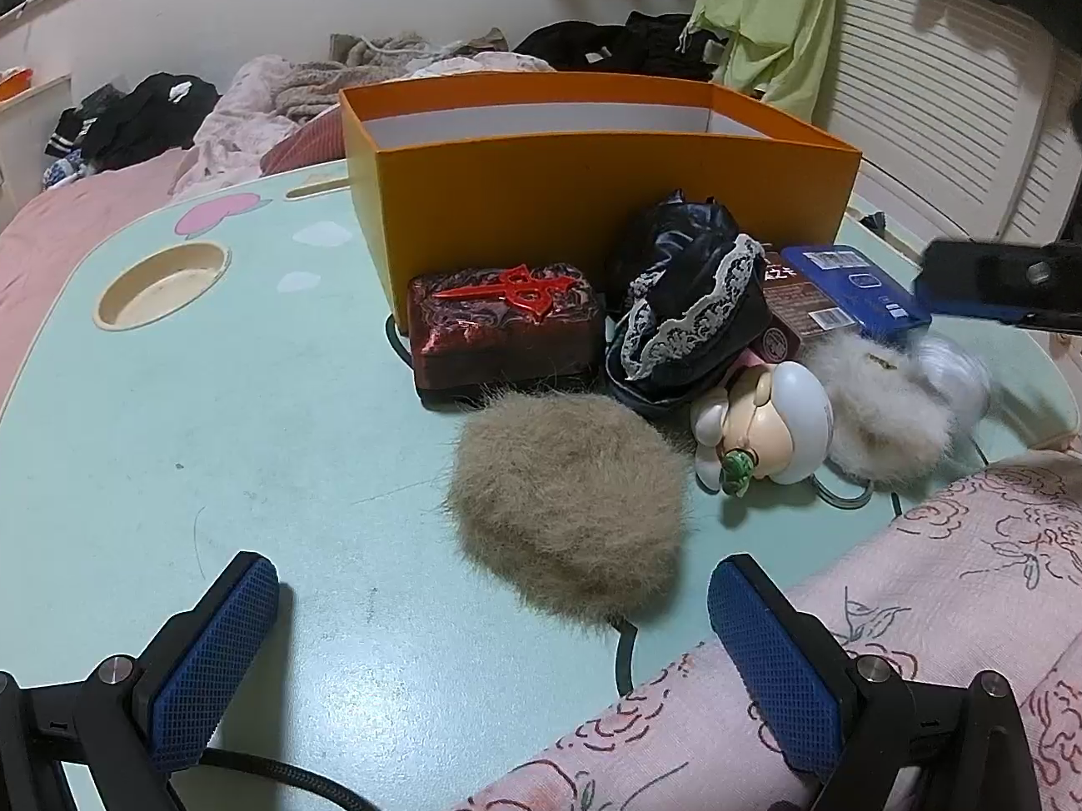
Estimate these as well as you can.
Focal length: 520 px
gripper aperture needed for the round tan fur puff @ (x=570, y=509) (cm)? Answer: 6.1 centimetres
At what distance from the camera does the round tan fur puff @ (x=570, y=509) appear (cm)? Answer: 11.4 centimetres
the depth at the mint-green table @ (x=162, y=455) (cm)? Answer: 15.7 centimetres
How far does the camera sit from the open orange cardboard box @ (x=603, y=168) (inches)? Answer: 6.8 inches
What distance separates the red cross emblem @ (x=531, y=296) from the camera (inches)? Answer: 6.4 inches
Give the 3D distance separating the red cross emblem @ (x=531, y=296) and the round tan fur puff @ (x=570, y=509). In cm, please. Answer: 7.7 centimetres
